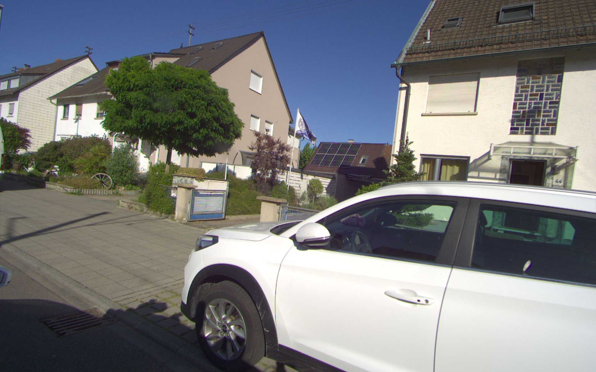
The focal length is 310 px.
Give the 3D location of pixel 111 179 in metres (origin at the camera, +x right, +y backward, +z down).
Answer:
(-8.34, -13.58, -0.61)

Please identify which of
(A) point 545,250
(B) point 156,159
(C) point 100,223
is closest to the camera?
(A) point 545,250

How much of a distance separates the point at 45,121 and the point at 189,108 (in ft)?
112

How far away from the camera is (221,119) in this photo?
31.2 ft

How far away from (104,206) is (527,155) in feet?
42.1

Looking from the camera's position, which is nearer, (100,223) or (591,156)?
(100,223)

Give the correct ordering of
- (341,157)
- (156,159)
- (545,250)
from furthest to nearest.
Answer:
(341,157), (156,159), (545,250)

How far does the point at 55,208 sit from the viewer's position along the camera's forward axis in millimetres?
8725

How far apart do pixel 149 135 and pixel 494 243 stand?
32.4 feet

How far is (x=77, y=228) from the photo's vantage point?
6.69 m

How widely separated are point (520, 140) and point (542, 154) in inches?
27.0

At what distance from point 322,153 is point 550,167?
73.8 ft

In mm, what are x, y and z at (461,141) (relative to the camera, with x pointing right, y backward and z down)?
(5423, -10249, -1698)

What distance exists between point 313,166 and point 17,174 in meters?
21.3

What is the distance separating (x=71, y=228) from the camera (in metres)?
6.64

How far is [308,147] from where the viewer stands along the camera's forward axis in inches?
1487

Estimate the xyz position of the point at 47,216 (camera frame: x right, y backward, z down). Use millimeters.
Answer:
(-6225, -7553, 531)

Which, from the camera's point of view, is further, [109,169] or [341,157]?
[341,157]

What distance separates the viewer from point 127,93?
8.93 meters

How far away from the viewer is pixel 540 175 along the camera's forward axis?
11.1 meters

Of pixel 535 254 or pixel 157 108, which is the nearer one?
pixel 535 254

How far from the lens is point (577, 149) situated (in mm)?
7999

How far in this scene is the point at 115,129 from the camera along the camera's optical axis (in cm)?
910
